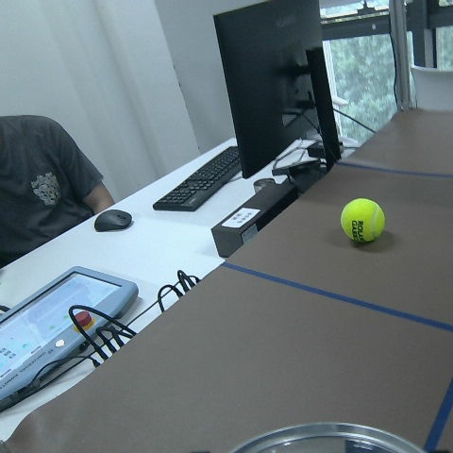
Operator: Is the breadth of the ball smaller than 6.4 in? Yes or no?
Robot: yes
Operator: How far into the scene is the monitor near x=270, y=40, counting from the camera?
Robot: Maybe 36.1 in.
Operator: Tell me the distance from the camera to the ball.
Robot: About 29.5 in.
